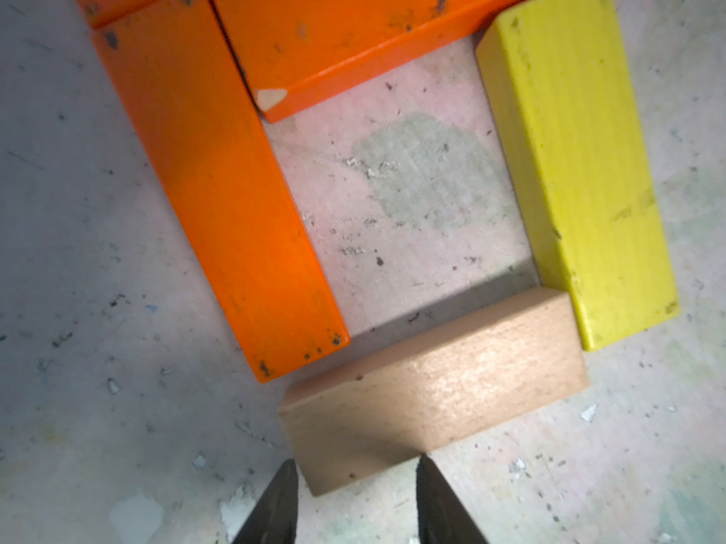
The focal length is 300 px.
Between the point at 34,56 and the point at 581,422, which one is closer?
the point at 34,56

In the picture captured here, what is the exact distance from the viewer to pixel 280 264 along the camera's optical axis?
0.259ft

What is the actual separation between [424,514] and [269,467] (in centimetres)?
5.1

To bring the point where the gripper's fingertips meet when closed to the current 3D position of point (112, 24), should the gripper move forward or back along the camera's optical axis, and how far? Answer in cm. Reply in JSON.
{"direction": "back", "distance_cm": 2.1}

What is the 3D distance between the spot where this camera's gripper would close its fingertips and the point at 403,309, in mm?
47

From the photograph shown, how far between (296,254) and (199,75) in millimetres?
45

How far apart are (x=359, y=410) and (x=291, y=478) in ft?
0.082

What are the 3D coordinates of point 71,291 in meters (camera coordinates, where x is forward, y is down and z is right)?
(0.088, 0.005, -0.086)

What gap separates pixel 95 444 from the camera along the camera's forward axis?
9.3 cm

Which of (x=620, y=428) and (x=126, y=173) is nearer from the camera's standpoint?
(x=126, y=173)

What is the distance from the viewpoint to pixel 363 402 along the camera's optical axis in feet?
0.284

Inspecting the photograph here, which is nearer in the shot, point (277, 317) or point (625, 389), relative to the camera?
point (277, 317)

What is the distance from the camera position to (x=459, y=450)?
103mm

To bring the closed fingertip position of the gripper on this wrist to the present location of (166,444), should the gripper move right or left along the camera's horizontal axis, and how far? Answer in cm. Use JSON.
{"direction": "left", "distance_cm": 6.2}

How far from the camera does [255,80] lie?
0.249 feet

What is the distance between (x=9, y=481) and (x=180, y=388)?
6.3 cm

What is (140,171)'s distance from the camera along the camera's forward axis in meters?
0.087

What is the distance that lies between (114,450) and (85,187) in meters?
0.077

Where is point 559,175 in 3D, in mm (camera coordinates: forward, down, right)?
(84, -24, 52)

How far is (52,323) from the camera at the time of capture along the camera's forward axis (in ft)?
0.290

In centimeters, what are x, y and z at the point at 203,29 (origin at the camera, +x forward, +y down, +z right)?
(7.4, -5.2, -3.7)

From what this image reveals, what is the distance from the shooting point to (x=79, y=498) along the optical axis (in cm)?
9.4

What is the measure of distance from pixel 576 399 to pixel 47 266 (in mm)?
172

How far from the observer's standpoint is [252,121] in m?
0.075

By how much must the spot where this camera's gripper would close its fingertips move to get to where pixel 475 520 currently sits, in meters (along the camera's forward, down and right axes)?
(0.014, 0.028, 0.043)
